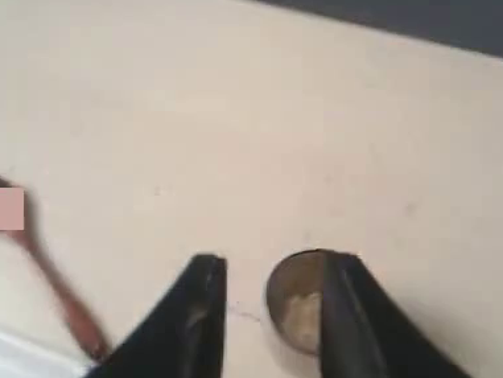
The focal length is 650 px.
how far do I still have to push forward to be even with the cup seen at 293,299 25.6 cm.
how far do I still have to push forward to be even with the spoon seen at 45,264 32.9 cm.
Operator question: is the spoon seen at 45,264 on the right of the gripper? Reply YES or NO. NO.
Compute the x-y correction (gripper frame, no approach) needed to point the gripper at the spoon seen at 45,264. 17.3 cm left / 19.9 cm down.
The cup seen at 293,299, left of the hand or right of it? Right.
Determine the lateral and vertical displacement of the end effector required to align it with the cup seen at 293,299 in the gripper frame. 1.3 cm right / 18.1 cm down.
